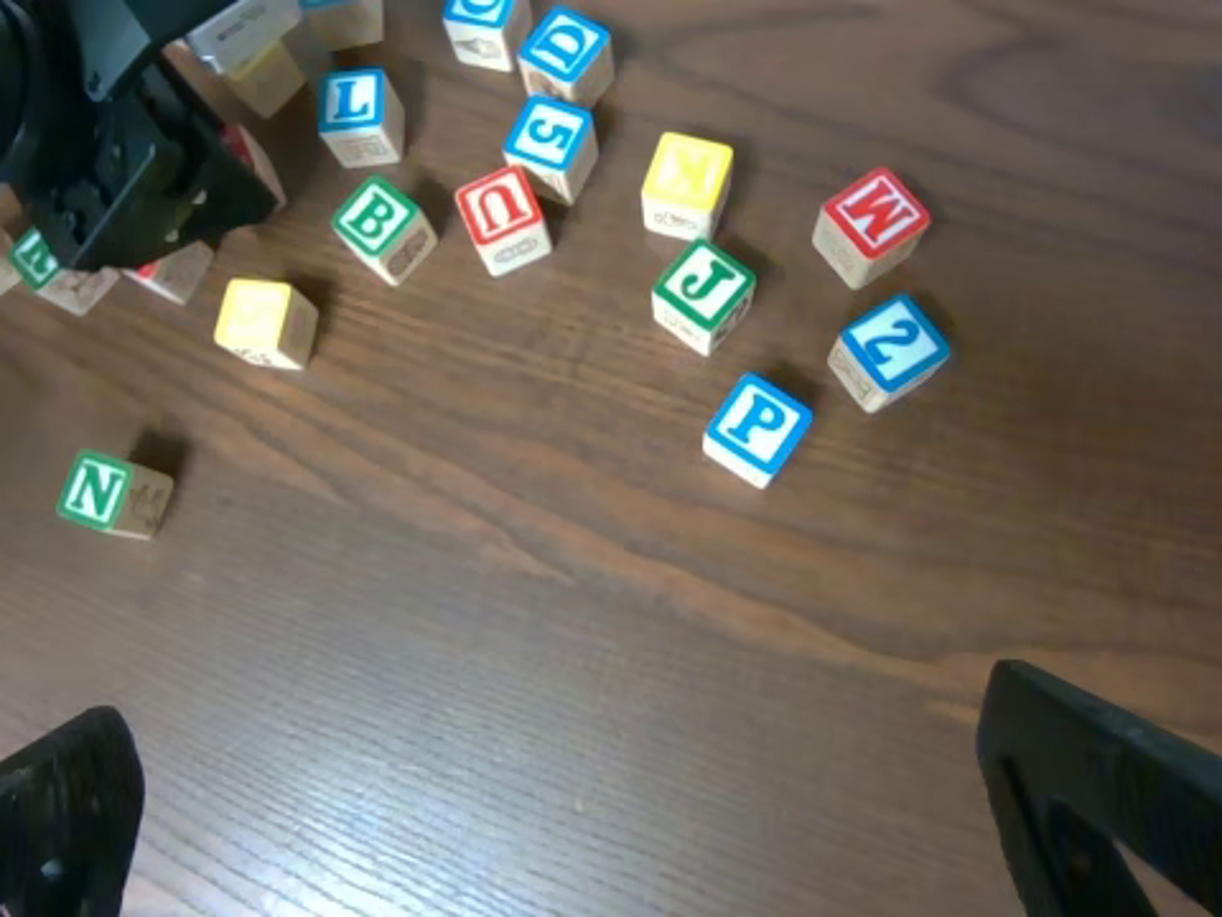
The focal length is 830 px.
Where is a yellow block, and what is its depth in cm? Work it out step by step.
Position in the image: (686, 182)
Edge pixels: (652, 164), (727, 181)
Apparent span = √((727 - 652)² + (181 - 164)²) = 77 px
Real span ≈ 3.1 cm
Distance = focal length × real span / apparent span = 830 × 3.1 / 77 = 33.4 cm
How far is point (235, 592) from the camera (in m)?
0.363
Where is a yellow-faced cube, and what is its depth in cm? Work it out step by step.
Position in the image: (268, 317)
Edge pixels: (222, 314), (314, 333)
Apparent span = √((314 - 222)² + (333 - 314)²) = 94 px
Real span ≈ 4.0 cm
Distance = focal length × real span / apparent span = 830 × 4.0 / 94 = 35.3 cm
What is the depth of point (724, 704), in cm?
31.9
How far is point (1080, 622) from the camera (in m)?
0.303
